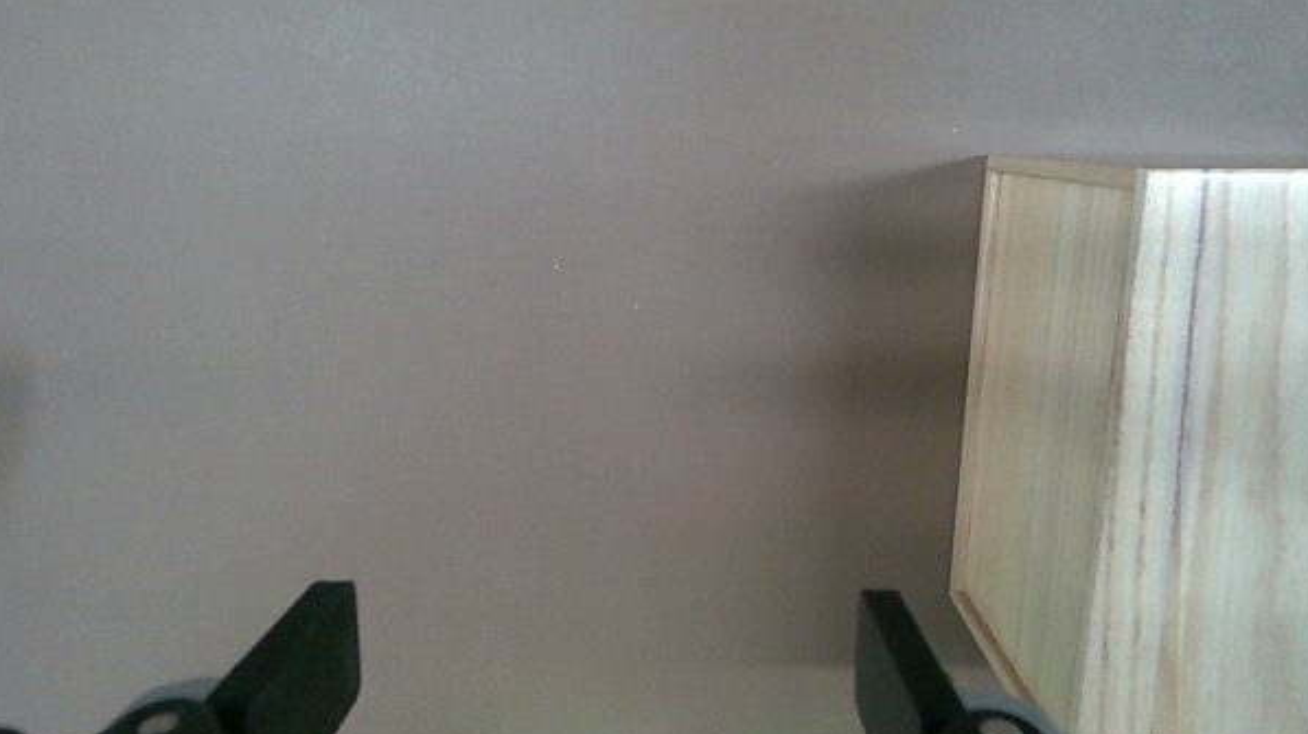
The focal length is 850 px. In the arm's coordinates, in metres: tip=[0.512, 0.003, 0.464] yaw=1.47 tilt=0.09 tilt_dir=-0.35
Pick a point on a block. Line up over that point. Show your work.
Block: at (1153, 548)
Where the gripper would land: (661, 292)
Error right in the image ≈ 0.257 m
Error up in the image ≈ -0.110 m
Image right, in the arm's axes = (cos(yaw), sin(yaw)) = (cos(1.47), sin(1.47)) = (0.101, 0.995)
Image up, in the arm's axes = (-sin(yaw), cos(yaw)) = (-0.995, 0.101)
Move = error right × image right + error up × image up = 0.257 × (0.101, 0.995) + (-0.110) × (-0.995, 0.101) = (0.135, 0.245) m
Target = tip + move = (0.512, 0.003) + (0.135, 0.245) = (0.647, 0.248) m
Length of the move = √(0.135² + 0.245²) = 0.280 m
Lined up before the move (within 0.02 m)? 0.280 ≥ 0.02, so no
